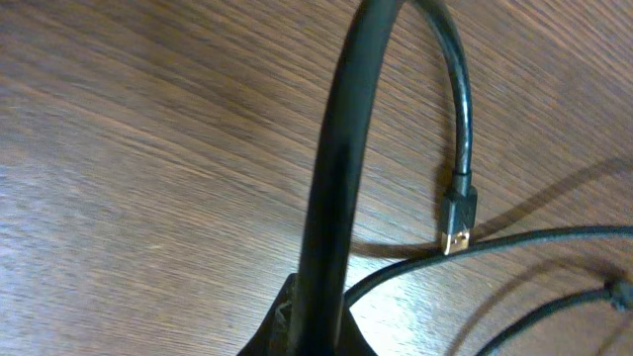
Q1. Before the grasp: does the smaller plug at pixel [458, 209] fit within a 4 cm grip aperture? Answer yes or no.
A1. yes

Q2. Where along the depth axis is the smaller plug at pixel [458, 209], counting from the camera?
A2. 14.1 cm

